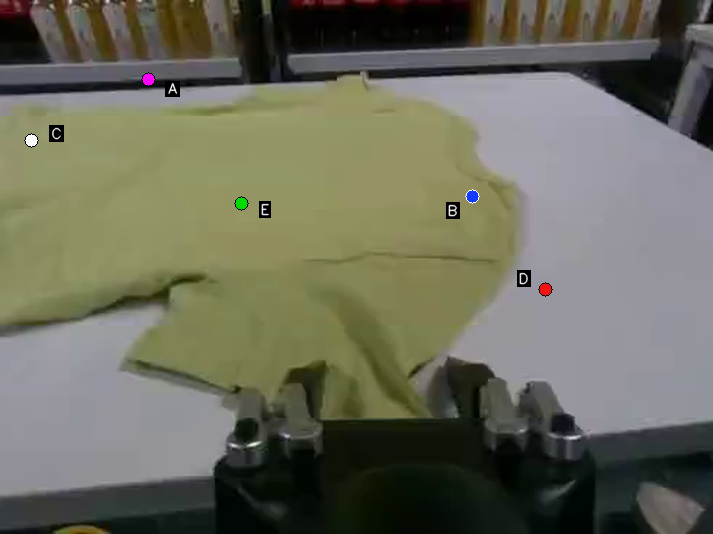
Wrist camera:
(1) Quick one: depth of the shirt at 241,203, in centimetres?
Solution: 38.3 centimeters.
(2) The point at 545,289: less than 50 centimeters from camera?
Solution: Yes.
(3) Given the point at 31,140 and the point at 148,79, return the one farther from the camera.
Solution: The point at 148,79.
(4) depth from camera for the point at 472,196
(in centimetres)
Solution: 38.5 centimeters.
